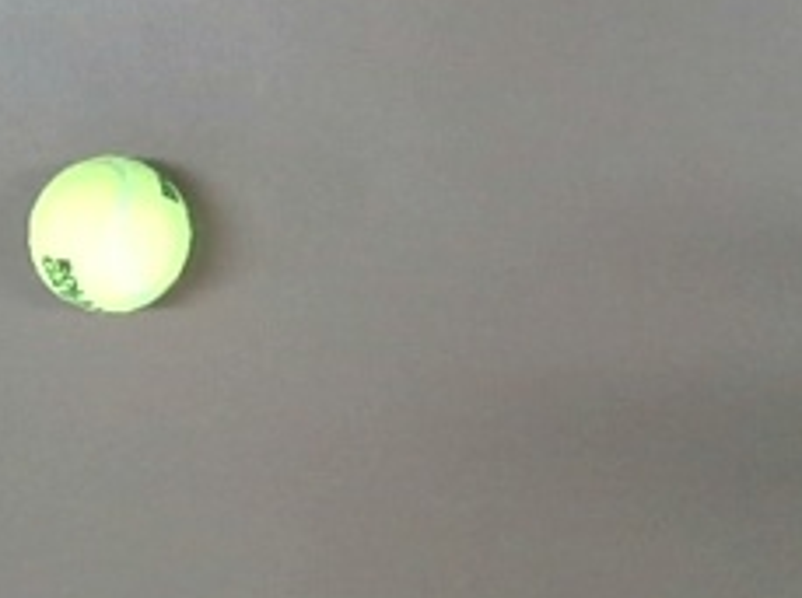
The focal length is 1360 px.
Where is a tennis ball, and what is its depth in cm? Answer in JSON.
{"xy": [110, 225], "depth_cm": 56.1}
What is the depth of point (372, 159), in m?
0.614
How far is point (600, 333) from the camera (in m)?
0.619
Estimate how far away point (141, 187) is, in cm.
57.0
